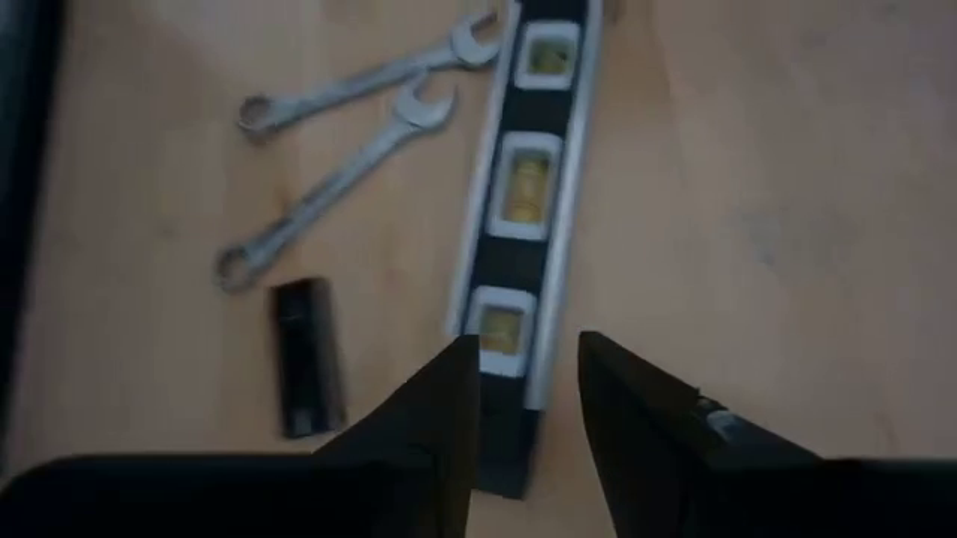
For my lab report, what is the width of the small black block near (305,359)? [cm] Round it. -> 3 cm
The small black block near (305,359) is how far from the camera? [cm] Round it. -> 20 cm
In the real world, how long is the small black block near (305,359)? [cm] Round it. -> 7 cm
